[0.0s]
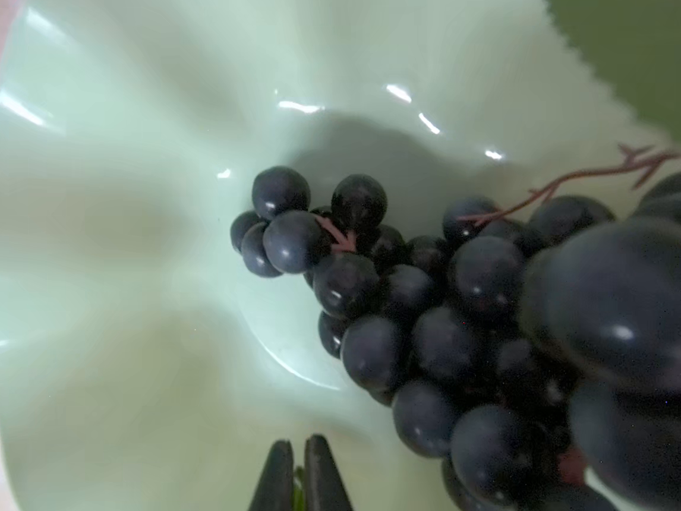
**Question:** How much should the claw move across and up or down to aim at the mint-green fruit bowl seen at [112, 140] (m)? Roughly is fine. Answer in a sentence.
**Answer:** The alignment correction needed for the mint-green fruit bowl seen at [112, 140] in the end effector's frame is 0.06m left and 0.05m up.

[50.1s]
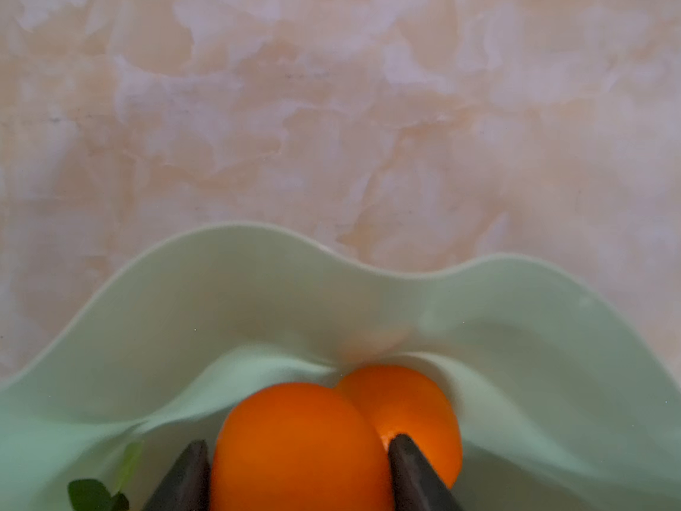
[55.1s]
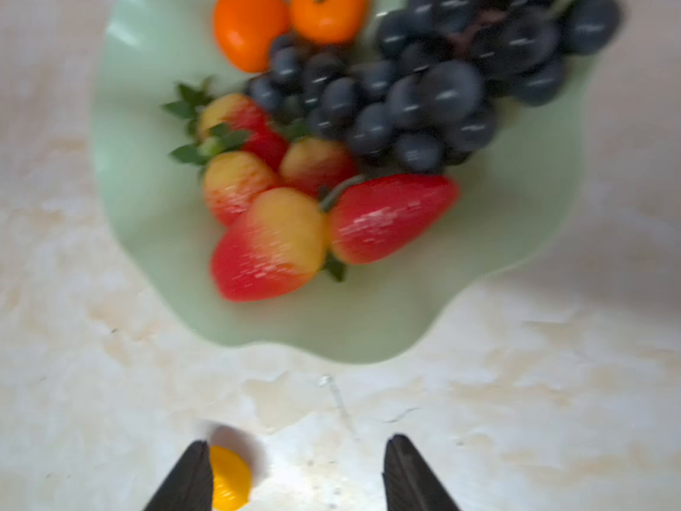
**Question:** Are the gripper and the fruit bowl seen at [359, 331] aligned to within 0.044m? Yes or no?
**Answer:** yes

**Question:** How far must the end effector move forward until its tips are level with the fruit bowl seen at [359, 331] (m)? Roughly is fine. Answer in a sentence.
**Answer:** In the gripper's forward direction, the gap from the tips to the fruit bowl seen at [359, 331] measures 0.06m.

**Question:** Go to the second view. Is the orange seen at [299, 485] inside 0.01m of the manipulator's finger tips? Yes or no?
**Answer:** no

